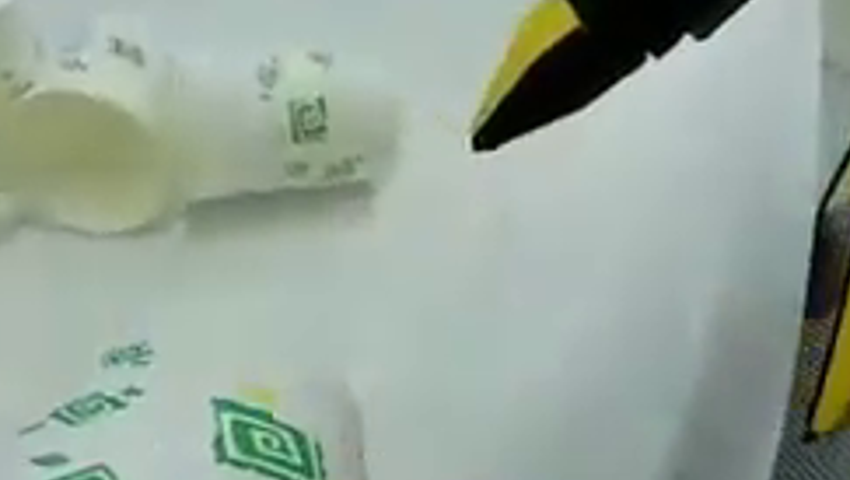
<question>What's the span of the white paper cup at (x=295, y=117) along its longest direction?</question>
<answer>roughly 92 mm</answer>
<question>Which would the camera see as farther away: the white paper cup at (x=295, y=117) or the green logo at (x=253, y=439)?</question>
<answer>the white paper cup</answer>
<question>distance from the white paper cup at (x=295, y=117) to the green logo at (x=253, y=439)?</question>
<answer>roughly 208 mm</answer>
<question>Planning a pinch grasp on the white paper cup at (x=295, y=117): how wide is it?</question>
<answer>roughly 53 mm</answer>
